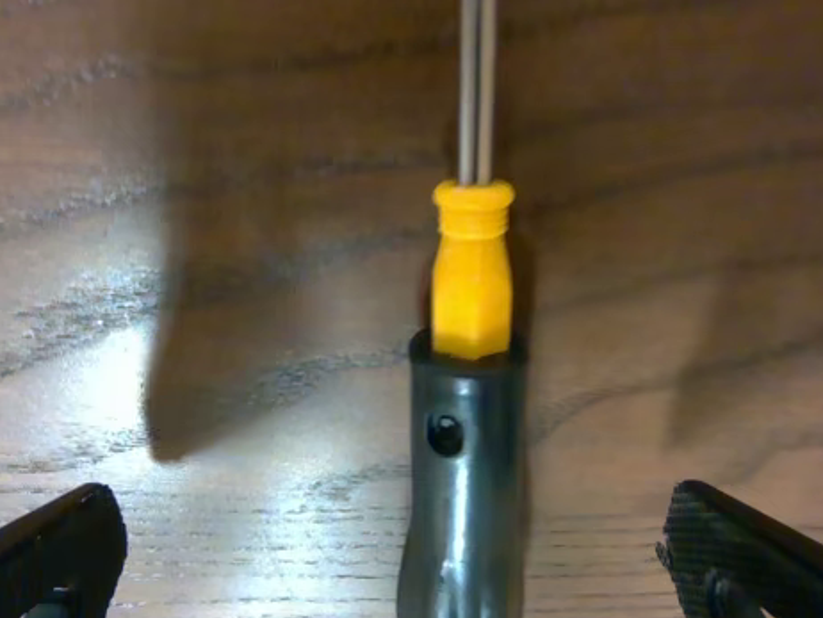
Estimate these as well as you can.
The lateral offset of the screwdriver @ <472, 268> from the gripper fingertips is 1.2 centimetres right.
For the arm to point straight at the screwdriver @ <472, 268>, its up/down shift in the gripper's own frame is 4.5 centimetres up.
